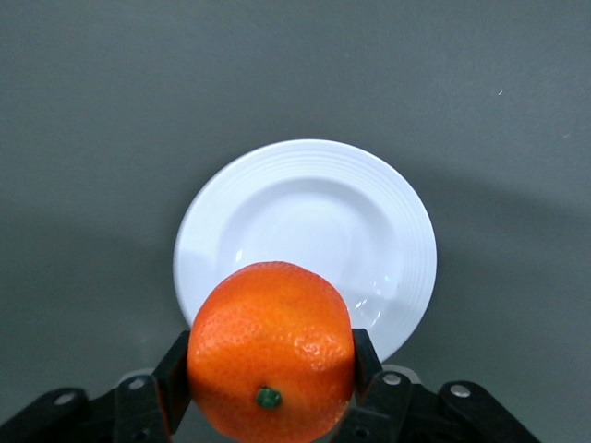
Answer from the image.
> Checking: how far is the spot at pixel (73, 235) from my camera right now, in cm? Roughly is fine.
32
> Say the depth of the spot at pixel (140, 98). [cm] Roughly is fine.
29
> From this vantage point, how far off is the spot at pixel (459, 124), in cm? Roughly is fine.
31
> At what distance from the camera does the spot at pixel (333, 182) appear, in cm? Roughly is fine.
30
